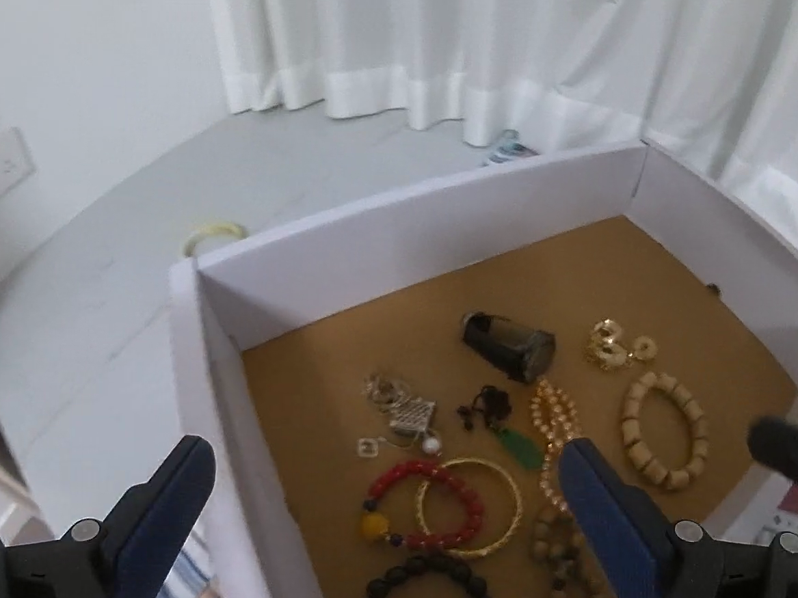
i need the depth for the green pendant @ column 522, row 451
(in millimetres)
I'd estimate 254 mm.
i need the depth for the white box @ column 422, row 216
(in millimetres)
I'd estimate 311 mm.
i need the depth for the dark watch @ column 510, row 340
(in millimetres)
I'd estimate 281 mm.
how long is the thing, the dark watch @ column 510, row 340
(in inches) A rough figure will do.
I make the dark watch @ column 510, row 340 about 3 in.
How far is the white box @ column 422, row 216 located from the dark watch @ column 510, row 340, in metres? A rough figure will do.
approx 0.11 m
